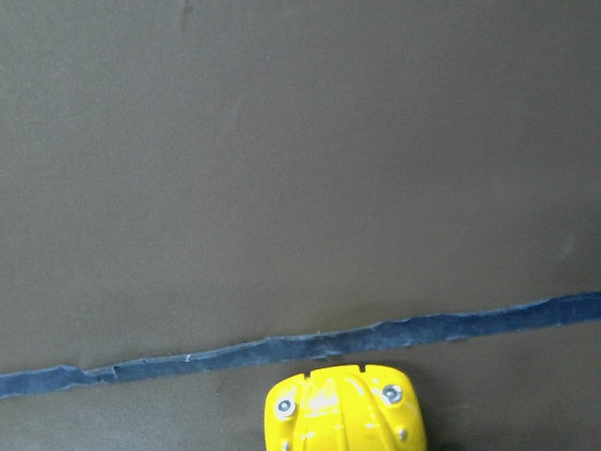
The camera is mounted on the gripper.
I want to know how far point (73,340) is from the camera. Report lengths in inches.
5.8in
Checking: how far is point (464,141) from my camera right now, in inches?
5.0in
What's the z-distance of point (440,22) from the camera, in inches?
4.8in
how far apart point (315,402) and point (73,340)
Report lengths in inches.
3.4in
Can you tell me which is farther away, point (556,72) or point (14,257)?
Point (14,257)
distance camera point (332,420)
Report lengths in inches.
4.9in
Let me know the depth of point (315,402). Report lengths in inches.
5.0in
